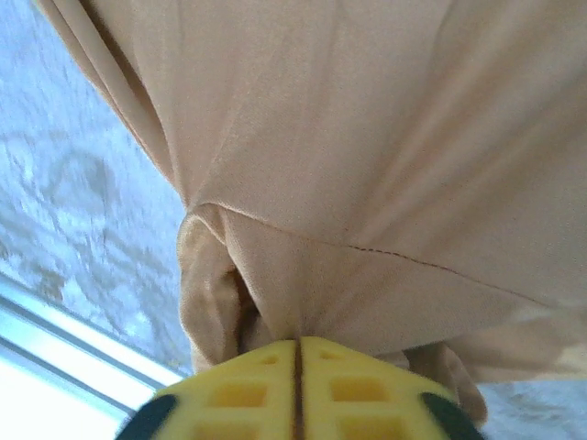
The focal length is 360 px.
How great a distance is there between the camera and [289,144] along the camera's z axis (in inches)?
4.54

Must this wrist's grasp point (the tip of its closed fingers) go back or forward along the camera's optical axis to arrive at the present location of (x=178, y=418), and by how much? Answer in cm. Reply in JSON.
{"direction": "back", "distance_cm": 3.6}

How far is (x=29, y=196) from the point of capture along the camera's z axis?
0.164 meters

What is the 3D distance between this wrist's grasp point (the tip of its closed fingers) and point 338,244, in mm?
37

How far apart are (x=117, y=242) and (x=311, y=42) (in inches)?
4.69

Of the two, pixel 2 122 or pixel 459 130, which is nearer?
pixel 459 130

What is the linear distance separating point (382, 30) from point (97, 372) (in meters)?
0.214

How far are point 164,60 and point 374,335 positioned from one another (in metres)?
0.117

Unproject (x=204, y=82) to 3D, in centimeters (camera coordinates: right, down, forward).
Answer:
(-3.2, -4.9, 12.5)

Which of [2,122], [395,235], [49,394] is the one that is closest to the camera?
[395,235]

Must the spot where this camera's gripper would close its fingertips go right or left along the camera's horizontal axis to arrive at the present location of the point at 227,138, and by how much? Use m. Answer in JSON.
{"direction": "left", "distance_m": 0.023}

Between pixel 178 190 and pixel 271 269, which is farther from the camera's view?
pixel 178 190

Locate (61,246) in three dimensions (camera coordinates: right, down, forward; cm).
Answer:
(-11.1, 1.2, 17.0)

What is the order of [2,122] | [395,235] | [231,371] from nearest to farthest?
[231,371] → [395,235] → [2,122]

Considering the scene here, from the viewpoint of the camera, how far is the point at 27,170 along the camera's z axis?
15.9 cm

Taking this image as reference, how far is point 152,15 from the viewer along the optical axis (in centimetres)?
12.4

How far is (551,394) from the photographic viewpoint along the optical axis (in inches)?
5.64

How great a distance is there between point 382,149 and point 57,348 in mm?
201

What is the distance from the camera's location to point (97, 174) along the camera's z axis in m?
0.152

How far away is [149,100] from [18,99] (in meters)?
0.062

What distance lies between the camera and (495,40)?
4.19 inches

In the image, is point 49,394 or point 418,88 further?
point 49,394

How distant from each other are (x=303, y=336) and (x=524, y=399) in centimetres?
11.8

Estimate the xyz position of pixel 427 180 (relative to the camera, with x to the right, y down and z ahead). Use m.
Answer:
(0.044, -0.013, 0.118)

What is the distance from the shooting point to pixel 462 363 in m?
0.137

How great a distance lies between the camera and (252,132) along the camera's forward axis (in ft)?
0.382

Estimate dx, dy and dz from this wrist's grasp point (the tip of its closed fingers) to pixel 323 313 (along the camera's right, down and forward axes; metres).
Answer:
(0.007, -0.009, 0.009)
